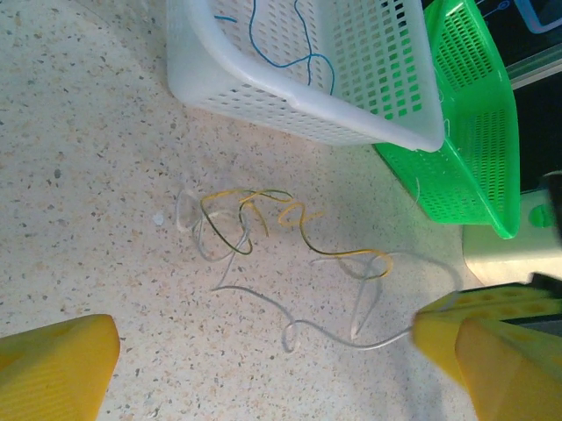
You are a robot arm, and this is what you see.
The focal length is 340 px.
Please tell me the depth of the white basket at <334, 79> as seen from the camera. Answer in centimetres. That's 37.6 centimetres.
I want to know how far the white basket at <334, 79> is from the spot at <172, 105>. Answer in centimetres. Around 19.7 centimetres.
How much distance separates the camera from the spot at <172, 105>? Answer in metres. 0.253 metres or so.
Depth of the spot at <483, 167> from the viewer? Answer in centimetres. Around 53.8 centimetres.
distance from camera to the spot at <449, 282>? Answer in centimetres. The camera is 50.2 centimetres from the spot at <449, 282>.
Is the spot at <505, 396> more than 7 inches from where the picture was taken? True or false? False.
